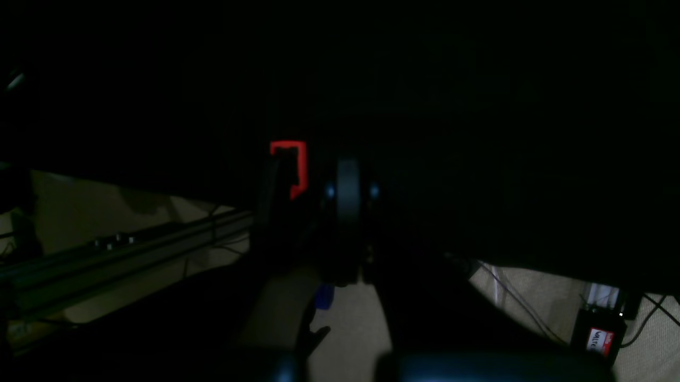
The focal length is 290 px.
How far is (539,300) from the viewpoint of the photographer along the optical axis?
84.3 cm

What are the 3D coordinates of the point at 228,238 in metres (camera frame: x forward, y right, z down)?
(0.614, -0.249, 0.095)

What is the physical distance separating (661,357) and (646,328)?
0.286 ft

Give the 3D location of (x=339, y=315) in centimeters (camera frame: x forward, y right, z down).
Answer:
(115.7, -2.4, 49.0)

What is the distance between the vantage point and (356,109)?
202 mm

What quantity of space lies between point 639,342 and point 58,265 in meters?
1.22

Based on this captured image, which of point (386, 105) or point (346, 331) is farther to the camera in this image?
point (346, 331)

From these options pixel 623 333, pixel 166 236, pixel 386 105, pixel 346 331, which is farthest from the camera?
pixel 346 331

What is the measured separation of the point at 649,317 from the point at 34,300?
1211 mm

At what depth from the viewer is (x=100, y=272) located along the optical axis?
398 mm

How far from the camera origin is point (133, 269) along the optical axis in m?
0.44

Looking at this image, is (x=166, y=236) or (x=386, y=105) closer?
(x=386, y=105)

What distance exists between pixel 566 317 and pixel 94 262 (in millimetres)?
1096

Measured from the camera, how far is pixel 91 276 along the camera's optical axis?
1.279 ft

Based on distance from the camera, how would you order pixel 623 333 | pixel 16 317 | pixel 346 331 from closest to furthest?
pixel 16 317
pixel 623 333
pixel 346 331

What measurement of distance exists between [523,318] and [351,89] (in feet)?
3.17

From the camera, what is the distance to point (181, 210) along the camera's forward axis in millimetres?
1275

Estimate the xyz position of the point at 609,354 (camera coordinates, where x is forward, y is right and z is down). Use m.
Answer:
(0.687, 0.640, 0.390)

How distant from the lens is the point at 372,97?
0.20m

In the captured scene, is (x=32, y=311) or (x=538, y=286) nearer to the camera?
(x=32, y=311)

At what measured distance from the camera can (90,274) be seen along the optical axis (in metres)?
0.39

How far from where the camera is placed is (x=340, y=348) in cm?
117.2

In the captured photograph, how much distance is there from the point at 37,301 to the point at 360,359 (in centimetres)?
104.8
